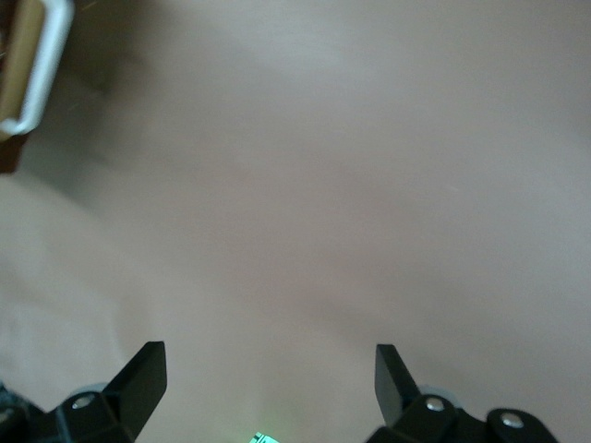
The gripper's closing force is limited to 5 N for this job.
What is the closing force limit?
5 N
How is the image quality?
Soft and slightly blurry, with dim, uneven light
Range to the spot at pixel (300, 168)? No need to be exact.
519 millimeters.
depth of the handle at (42, 65)
No need to be exact.
450 millimeters.
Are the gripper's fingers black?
Yes, the gripper's fingers are black.
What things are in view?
Two gripper fingers, a brown and tan object with a white bar, a small green object, a pale surface
Based on this photo, what's the distance between the spot at pixel (394, 123) and the spot at pixel (506, 46)? No need to be exact.
157 millimeters.
